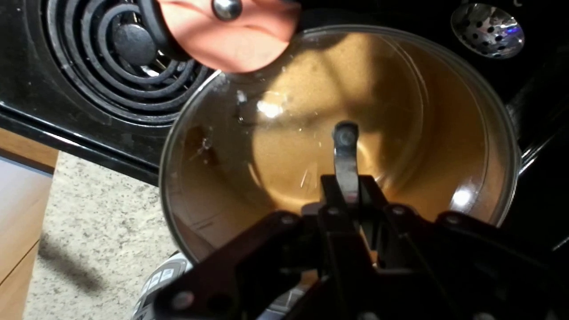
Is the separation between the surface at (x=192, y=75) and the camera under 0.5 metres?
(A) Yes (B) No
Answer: (A) Yes
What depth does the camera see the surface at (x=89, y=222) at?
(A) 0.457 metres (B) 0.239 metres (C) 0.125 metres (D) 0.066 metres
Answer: (A) 0.457 metres
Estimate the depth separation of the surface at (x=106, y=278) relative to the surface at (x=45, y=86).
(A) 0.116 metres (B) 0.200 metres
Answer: (B) 0.200 metres
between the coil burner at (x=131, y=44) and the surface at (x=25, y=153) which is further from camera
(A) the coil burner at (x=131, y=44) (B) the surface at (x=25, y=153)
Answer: (B) the surface at (x=25, y=153)
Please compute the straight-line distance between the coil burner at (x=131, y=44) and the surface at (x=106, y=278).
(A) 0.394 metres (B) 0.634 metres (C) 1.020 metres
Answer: (A) 0.394 metres
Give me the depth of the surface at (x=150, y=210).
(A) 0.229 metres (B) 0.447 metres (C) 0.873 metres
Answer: (B) 0.447 metres
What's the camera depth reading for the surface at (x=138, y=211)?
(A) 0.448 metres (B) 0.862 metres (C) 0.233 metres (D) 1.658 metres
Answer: (A) 0.448 metres
